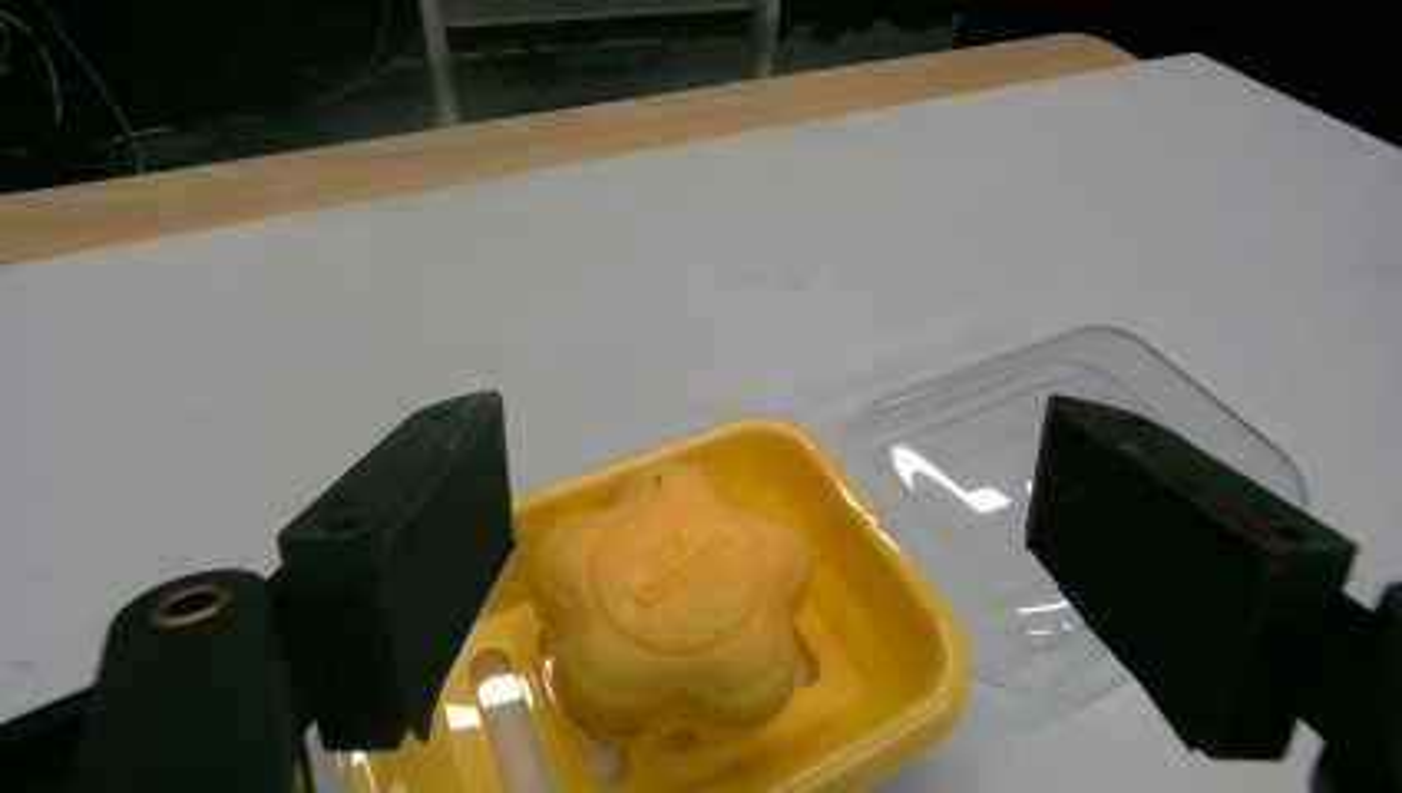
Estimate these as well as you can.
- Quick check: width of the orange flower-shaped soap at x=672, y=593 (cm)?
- 6.0 cm
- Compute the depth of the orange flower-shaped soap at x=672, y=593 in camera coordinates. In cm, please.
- 15.3 cm
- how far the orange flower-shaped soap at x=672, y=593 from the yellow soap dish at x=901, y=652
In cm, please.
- 6.0 cm
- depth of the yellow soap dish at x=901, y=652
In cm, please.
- 17.0 cm
